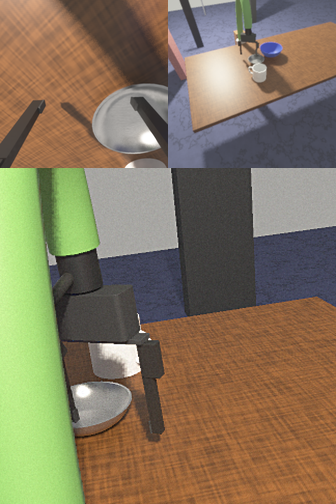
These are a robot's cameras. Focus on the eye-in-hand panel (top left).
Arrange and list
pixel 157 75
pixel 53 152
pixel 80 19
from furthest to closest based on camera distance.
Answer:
1. pixel 53 152
2. pixel 157 75
3. pixel 80 19

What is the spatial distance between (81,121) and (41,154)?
5.16 inches

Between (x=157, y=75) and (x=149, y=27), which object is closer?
(x=149, y=27)

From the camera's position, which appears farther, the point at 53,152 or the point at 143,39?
the point at 53,152

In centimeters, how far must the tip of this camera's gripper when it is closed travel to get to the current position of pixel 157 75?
10.3

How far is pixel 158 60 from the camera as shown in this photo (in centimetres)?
14.7

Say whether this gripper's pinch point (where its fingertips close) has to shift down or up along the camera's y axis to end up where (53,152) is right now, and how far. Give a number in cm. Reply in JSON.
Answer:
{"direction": "down", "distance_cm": 12.3}

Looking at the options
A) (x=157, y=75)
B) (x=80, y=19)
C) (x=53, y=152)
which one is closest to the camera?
(x=80, y=19)

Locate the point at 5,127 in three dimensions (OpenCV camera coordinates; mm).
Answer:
(-148, 81, 213)

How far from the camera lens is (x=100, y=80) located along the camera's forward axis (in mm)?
164

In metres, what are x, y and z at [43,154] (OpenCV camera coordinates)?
(-0.086, 0.150, 0.244)

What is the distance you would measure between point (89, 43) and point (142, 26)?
2.46 inches

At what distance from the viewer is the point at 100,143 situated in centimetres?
22.1

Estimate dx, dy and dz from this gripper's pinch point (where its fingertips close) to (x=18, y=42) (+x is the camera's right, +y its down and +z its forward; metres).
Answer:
(-0.088, -0.075, 0.003)

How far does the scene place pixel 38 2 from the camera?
0.126 m

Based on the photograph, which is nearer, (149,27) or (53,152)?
(149,27)

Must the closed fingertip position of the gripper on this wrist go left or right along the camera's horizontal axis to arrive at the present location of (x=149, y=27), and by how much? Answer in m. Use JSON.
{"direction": "right", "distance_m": 0.072}

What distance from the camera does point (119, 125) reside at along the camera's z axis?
0.633 feet

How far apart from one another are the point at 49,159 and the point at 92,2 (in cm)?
29.8

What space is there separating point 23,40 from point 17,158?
0.256 metres

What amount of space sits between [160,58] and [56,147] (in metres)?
0.239

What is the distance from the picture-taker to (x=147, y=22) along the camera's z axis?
0.129 metres

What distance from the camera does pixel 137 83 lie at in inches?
6.41

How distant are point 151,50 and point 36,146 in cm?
26.5

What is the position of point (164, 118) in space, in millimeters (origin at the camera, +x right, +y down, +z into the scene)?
(121, 52, 171)

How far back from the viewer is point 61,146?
23.0cm

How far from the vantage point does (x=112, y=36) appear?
0.137 m
